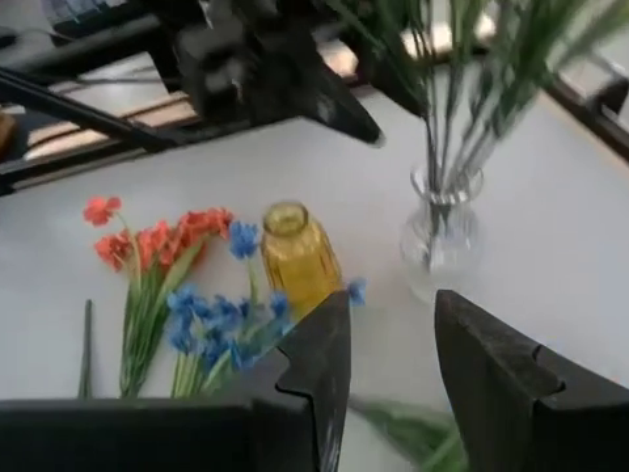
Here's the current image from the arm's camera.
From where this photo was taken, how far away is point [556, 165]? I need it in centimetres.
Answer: Somewhere near 45.9 cm.
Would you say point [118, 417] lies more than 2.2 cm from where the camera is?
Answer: Yes.
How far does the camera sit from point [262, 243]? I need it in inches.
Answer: I'd say 13.5 in.
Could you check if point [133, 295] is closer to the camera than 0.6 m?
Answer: Yes.
